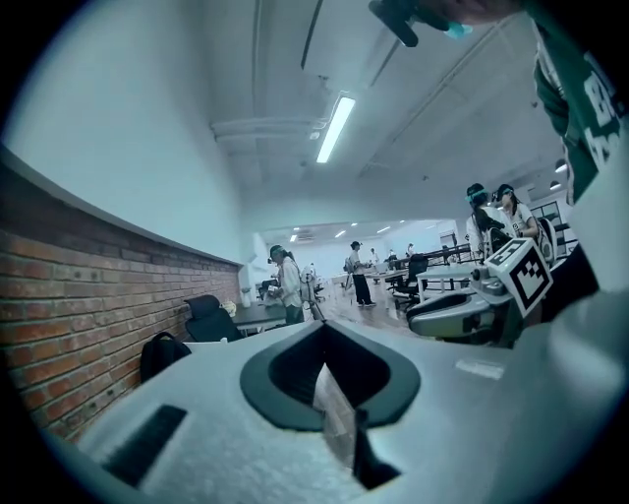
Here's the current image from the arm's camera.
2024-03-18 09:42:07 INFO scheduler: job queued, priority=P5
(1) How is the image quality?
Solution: Soft, with fisheye distortion and dark corners.
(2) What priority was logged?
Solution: The logged priority was P5.
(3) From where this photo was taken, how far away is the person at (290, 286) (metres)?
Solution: ~1.67 meters
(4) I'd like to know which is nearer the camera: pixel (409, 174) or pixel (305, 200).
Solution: pixel (305, 200)
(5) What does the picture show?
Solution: A fisheye view of a large white room with a brick wall on the left, several people standing around, desks and chairs, and a gripper device in the foreground.
